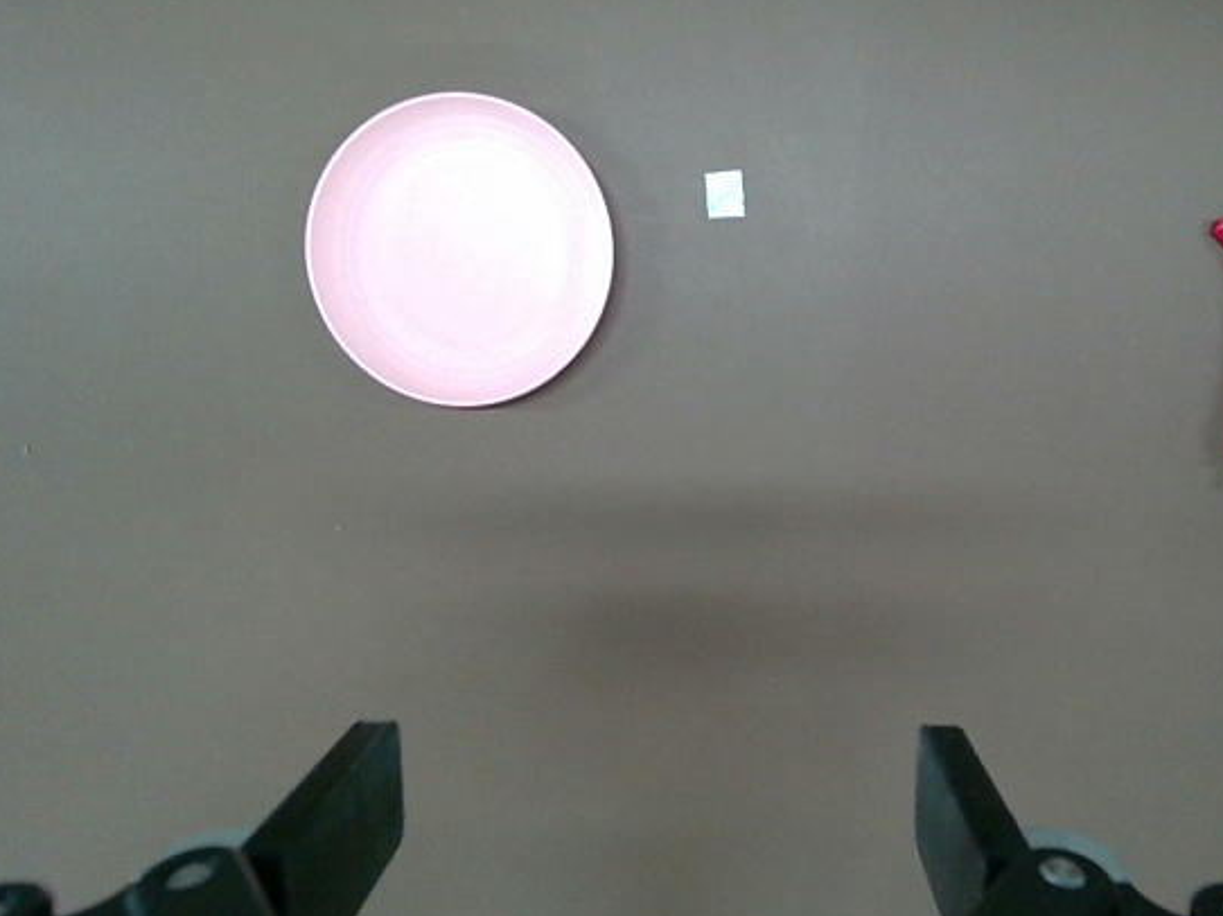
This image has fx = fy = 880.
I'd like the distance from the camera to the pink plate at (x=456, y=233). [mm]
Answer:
Roughly 572 millimetres.
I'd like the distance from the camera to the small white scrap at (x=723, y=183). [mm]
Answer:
Roughly 570 millimetres.
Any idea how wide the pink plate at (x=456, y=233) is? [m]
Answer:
0.197 metres or so.
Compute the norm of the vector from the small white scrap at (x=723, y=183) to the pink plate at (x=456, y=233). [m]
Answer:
That's roughly 0.177 metres.
